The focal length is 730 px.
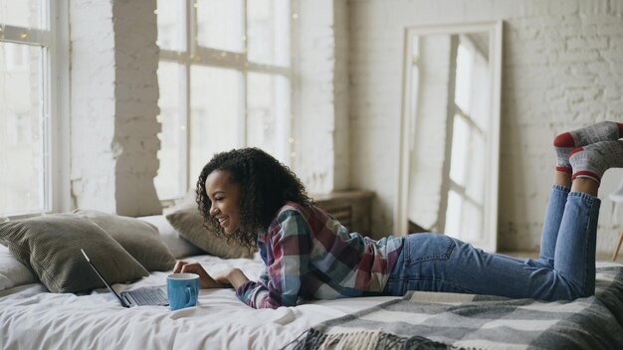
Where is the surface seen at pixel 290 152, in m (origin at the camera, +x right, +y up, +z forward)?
(-0.17, 0.18, 5.93)

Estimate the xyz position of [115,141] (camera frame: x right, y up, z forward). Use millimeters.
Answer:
(-1056, 180, 3926)

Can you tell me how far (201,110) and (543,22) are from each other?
2.60 meters

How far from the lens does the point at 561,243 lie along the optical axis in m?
2.25

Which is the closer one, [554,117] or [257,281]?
[257,281]

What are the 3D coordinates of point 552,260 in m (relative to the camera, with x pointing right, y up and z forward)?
(0.81, -0.28, 2.43)

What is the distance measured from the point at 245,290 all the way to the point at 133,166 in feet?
5.97

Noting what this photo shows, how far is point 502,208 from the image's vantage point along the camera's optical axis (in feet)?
18.3

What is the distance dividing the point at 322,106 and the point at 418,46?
0.90 meters

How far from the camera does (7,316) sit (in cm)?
231

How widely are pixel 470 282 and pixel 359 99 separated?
399 centimetres

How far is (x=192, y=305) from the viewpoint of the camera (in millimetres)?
2273

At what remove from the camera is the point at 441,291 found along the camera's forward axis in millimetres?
2273

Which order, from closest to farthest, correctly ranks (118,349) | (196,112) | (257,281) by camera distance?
1. (118,349)
2. (257,281)
3. (196,112)

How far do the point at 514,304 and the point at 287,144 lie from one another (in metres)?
3.91

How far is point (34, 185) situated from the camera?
3.90 m

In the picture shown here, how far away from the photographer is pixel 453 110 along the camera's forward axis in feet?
18.2

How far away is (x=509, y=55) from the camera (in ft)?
18.0

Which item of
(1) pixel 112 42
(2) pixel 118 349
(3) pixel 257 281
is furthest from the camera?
(1) pixel 112 42

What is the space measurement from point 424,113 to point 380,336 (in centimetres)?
407

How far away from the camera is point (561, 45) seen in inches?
209

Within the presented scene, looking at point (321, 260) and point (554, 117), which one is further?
point (554, 117)
